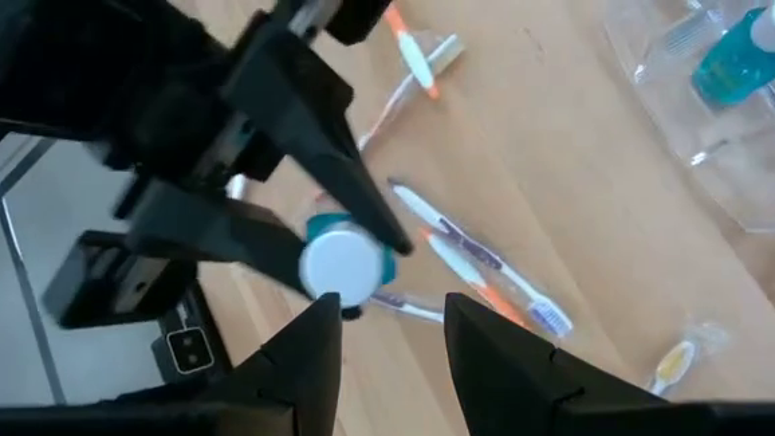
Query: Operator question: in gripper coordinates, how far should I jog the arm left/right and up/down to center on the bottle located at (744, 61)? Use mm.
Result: 202 millimetres right and 64 millimetres up
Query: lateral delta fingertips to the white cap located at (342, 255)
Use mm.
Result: 15 millimetres left
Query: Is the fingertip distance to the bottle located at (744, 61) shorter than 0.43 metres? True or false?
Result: true
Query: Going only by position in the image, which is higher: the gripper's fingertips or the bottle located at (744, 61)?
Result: the bottle located at (744, 61)
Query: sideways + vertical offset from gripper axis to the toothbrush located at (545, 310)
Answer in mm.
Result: 128 millimetres right and 107 millimetres down
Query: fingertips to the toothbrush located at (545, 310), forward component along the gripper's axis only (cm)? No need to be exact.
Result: 19 centimetres
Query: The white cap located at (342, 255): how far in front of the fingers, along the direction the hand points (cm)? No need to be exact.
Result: 2 centimetres
